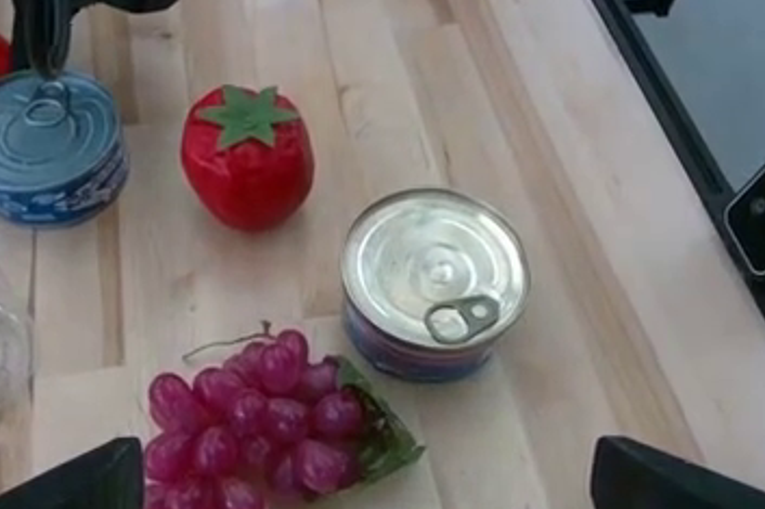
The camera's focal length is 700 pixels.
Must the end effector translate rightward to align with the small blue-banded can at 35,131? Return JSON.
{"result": false}
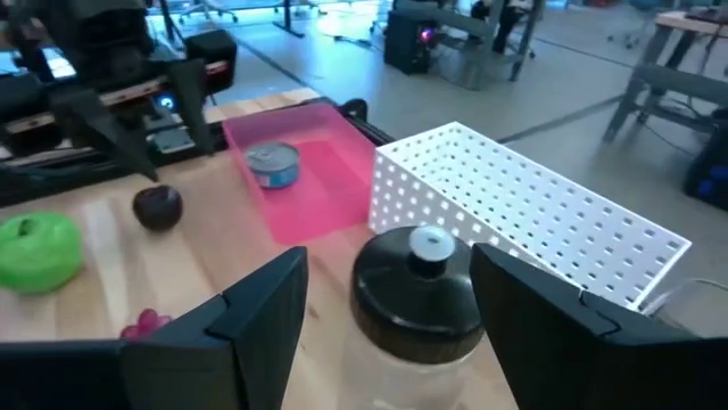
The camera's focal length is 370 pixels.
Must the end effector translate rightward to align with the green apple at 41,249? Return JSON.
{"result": false}
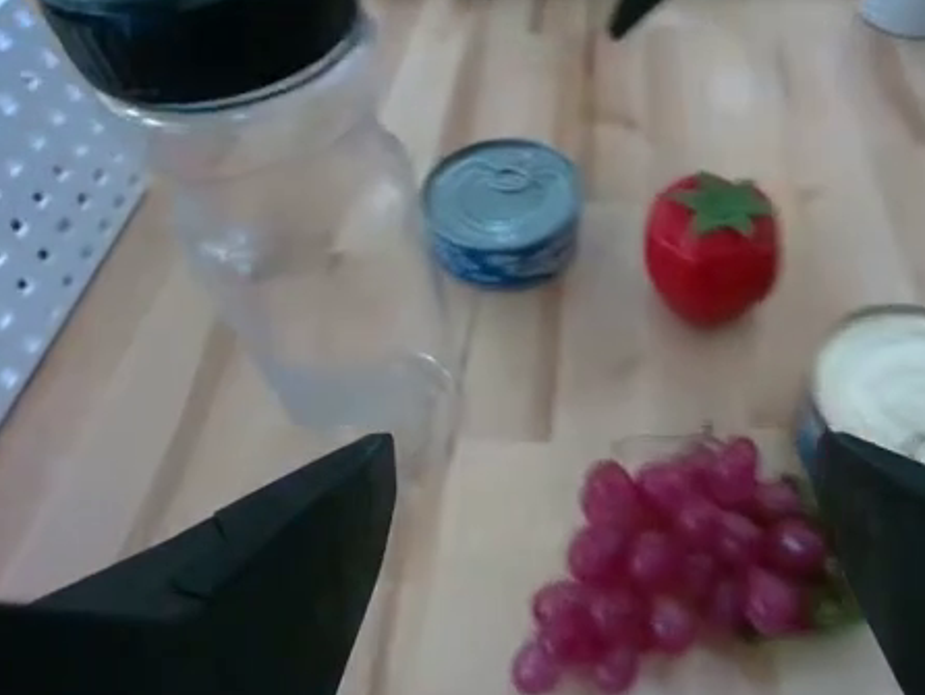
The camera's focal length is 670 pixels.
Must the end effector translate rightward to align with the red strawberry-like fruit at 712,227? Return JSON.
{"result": true}
